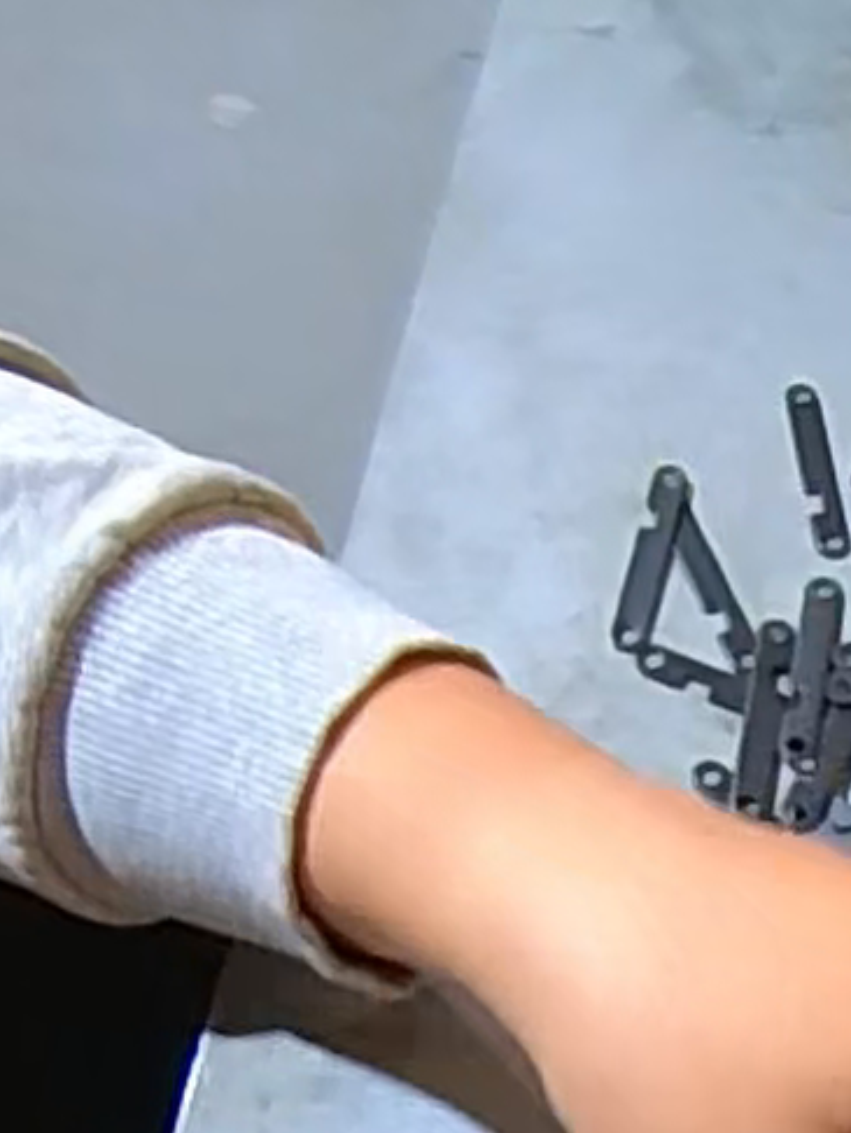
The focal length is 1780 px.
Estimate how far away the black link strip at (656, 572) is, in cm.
42.3
